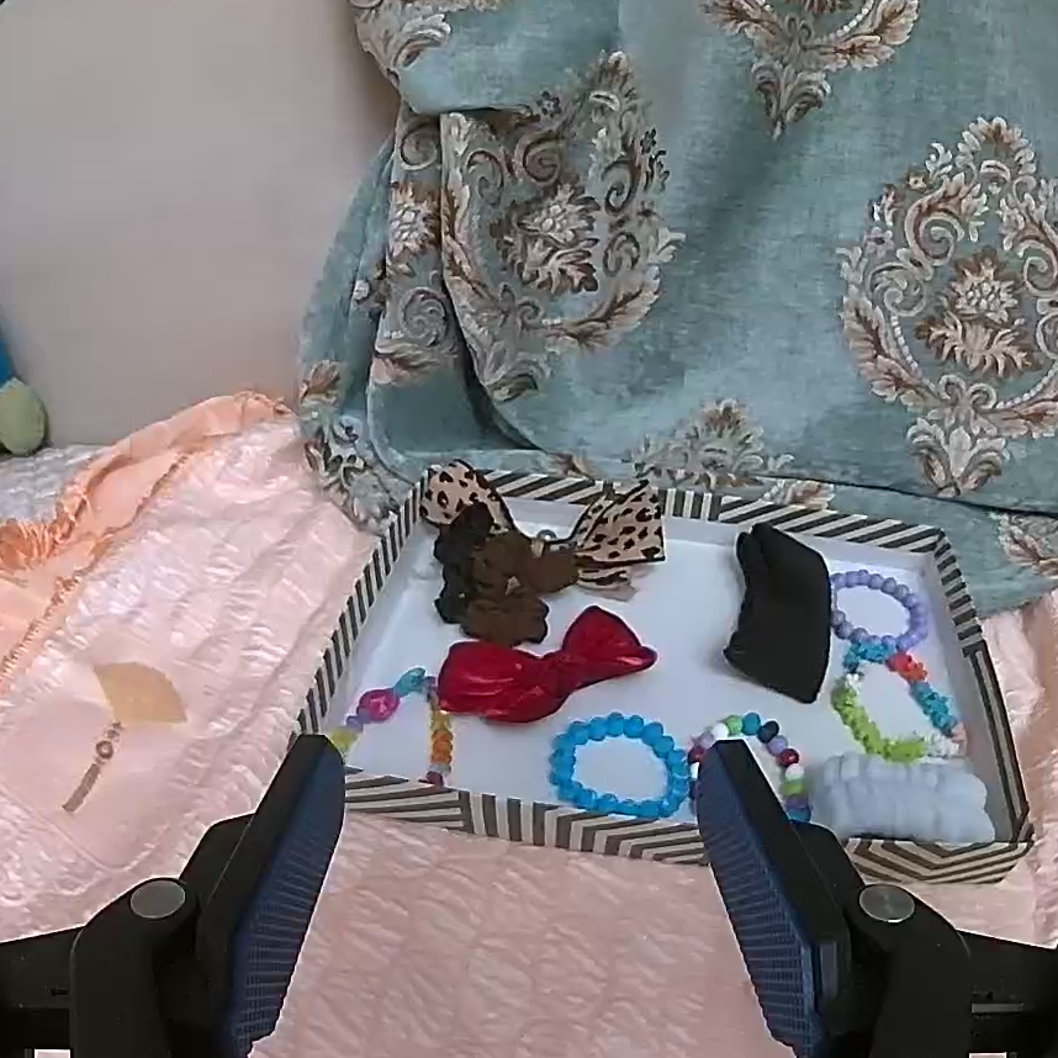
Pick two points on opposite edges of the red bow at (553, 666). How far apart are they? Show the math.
Actual span ~ 10.6 cm
Opposite edges: (438, 697), (639, 643)
Apparent span = sqrt((639 - 438)**2 + (697 - 643)**2) = 208 px
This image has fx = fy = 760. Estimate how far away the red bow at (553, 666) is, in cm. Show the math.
Depth = focal length * actual span / apparent span = 760 * 10.6 / 208 = 38.7 cm
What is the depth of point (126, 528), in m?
0.466
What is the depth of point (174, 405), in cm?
63.6
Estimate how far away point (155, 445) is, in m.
0.557
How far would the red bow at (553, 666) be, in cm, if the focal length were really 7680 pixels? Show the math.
Depth = focal length * actual span / apparent span = 7680 * 10.6 / 208 = 391.4 cm
